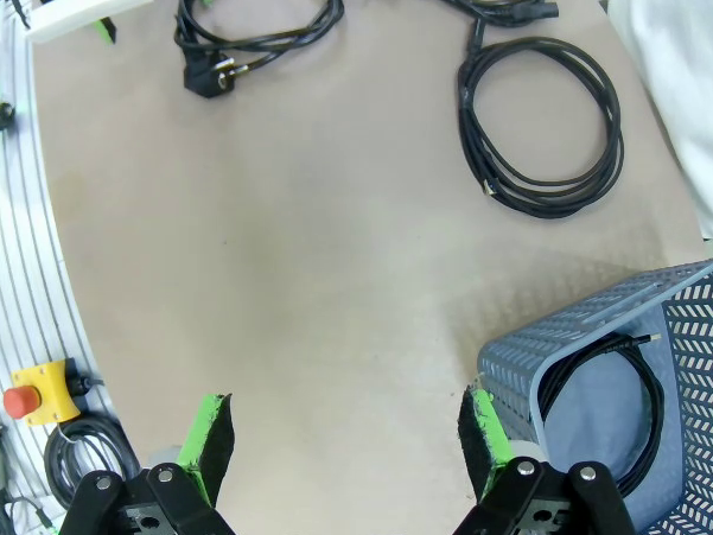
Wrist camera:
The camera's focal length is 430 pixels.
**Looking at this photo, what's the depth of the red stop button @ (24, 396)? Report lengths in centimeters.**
Roughly 37.0 centimetres.

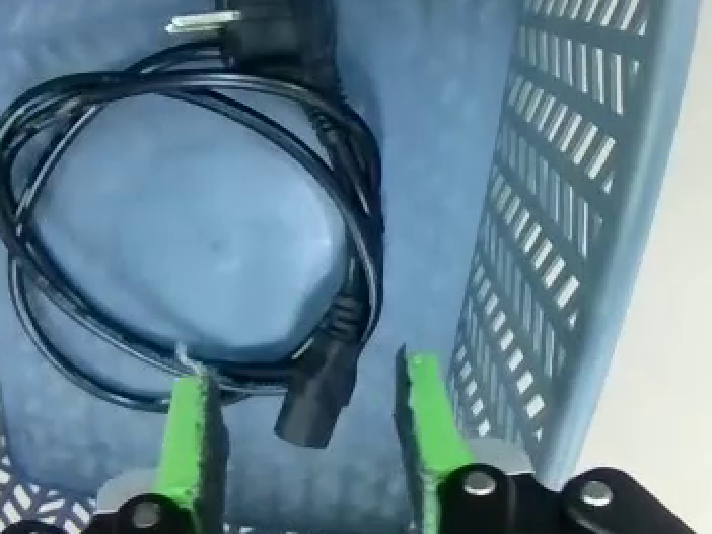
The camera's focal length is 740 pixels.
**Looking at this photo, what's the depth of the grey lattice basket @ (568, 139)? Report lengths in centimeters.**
Roughly 19.0 centimetres.

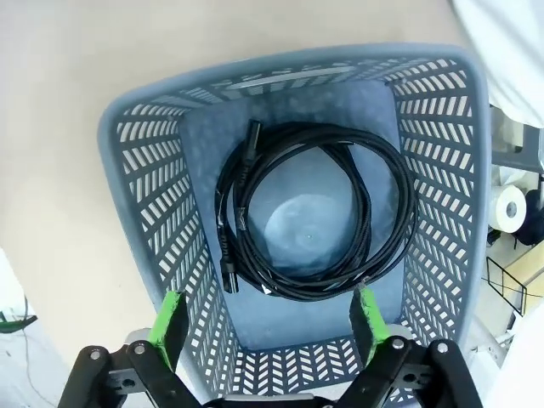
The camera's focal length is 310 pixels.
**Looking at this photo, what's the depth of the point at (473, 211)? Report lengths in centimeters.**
Roughly 17.6 centimetres.

